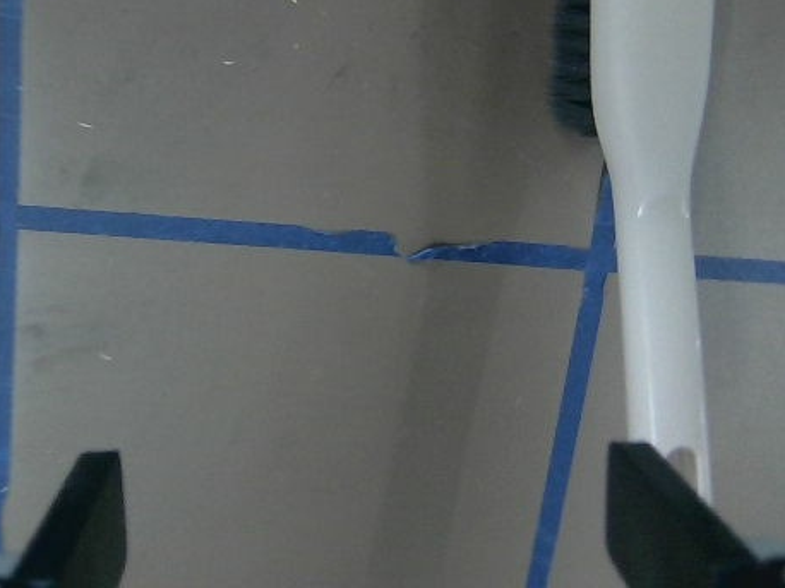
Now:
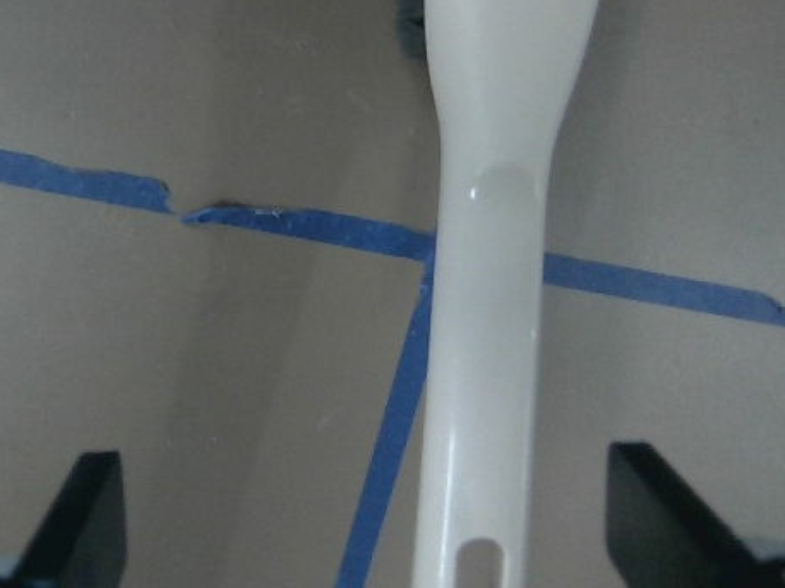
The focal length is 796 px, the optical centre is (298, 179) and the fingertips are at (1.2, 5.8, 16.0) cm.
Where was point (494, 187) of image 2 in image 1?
[654, 213]
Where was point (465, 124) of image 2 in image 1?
[629, 172]
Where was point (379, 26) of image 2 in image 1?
[538, 105]
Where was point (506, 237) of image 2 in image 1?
[667, 246]
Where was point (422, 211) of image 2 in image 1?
[580, 234]
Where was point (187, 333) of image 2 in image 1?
[415, 343]
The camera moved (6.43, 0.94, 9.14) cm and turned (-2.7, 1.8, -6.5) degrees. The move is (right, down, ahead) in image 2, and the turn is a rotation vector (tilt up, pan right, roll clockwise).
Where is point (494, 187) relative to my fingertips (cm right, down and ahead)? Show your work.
Match in image 1: (654, 213)
Lens distortion: small
Without the rotation = (654, 213) rotated by (2.7, -1.8, 6.5) degrees = (620, 213)
Disparity in x = 620 - 494 = 126 px
Pixels from centre = 620 - 298 = 322 px
Depth = (focal length * move right - pixels from centre * move ahead) / disparity = (796 * 6.43 - 322 * 9.14) / 126 = (5118.28 - 2943.08) / 126 = 2175.2 / 126 = 17.3 cm
Right of the camera = (x - centre x) * depth / focal length = (494 - 298) * 17.3 / 796 = 4.3 cm
Down from the camera = (y - centre y) * depth / focal length = (187 - 179) * 17.3 / 796 = 0.2 cm
From the fingertips = (right, down, depth) - fingertips = (4.3, 0.2, 17.3) - (1.2, 5.8, 16.0) = (3.1, -5.6, 1.3) cm
If I closed now, would that point be between the fingertips? no
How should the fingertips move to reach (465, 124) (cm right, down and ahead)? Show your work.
Match in image 1: (629, 172)
Lens distortion: small
Without the rotation = (629, 172) rotated by (2.7, -1.8, 6.5) degrees = (601, 171)
Disparity in x = 601 - 465 = 136 px
Pixels from centre = 601 - 298 = 303 px
Depth = (focal length * move right - pixels from centre * move ahead) / disparity = (796 * 6.43 - 303 * 9.14) / 136 = (5118.28 - 2769.42) / 136 = 2348.86 / 136 = 17.3 cm
Right of the camera = (x - centre x) * depth / focal length = (465 - 298) * 17.3 / 796 = 3.6 cm
Down from the camera = (y - centre y) * depth / focal length = (124 - 179) * 17.3 / 796 = -1.2 cm
From the fingertips = (right, down, depth) - fingertips = (3.6, -1.2, 17.3) - (1.2, 5.8, 16.0) = (2.4, -7.0, 1.3) cm
If I closed now, would that point be between the fingertips? no
